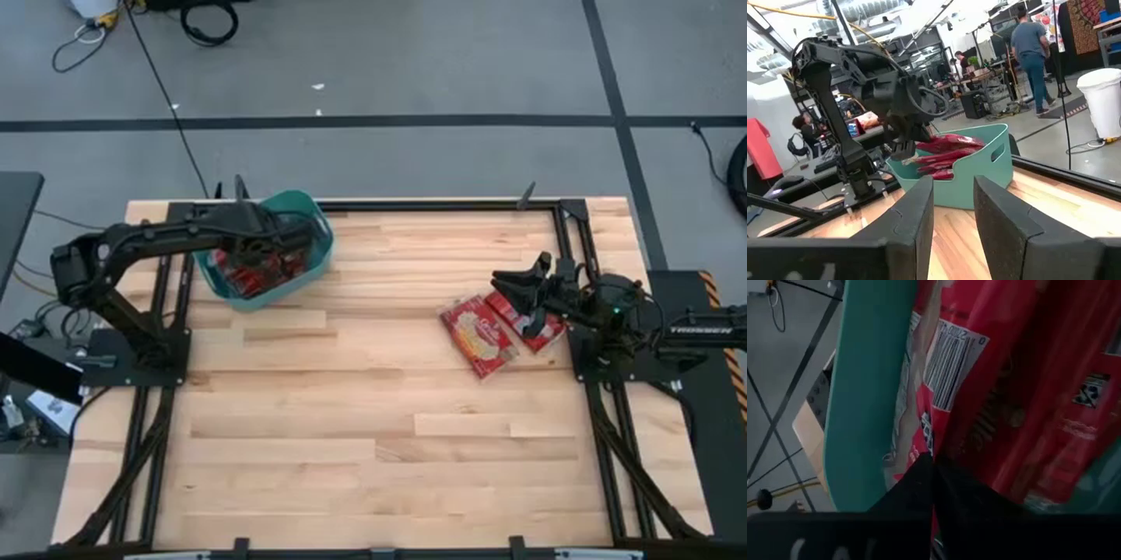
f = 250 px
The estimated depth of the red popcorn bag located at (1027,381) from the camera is 13.3 centimeters.
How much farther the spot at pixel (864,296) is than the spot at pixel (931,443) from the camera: 5.1 centimeters.
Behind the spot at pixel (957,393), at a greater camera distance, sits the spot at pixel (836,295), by 133.4 centimeters.
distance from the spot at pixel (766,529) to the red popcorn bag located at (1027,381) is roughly 12.8 centimeters
